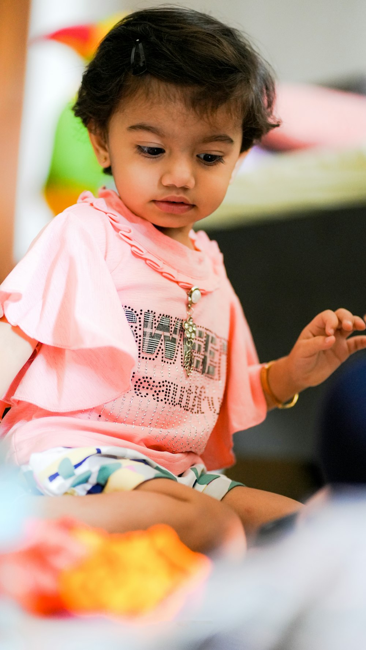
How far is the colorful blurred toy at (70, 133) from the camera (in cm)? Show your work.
Edge pixels: (70, 26), (75, 203)
Actual size: about 14.9 cm
Size in the image = sqrt((75 - 70)^2 + (203 - 26)^2) = 177 px
Focal length: about 2300 px
Distance = focal length * actual size / size in the image = 2300 * 14.9 / 177 = 193.6 cm
